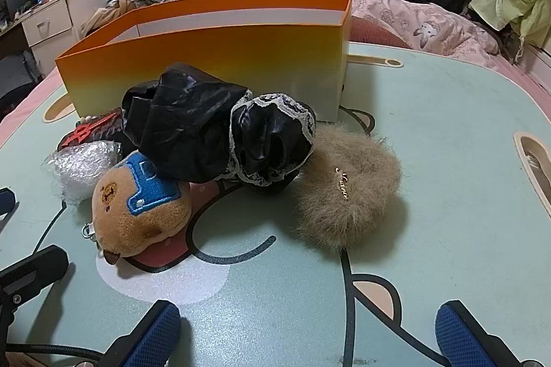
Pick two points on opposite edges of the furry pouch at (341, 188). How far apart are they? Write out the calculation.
True span ≈ 3.8 cm
Edges: (302, 172), (386, 208)
Apparent span = √((386 − 302)² + (208 − 172)²) = 91 px
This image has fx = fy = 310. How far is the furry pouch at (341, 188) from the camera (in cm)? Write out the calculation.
Distance = focal length × true span ÷ apparent span = 310 × 3.8 ÷ 91 = 12.9 cm
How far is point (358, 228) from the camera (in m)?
0.123
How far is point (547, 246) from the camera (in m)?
0.132
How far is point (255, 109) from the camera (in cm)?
10.5
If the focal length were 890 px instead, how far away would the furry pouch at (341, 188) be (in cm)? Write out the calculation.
Distance = focal length × true span ÷ apparent span = 890 × 3.8 ÷ 91 = 37.2 cm
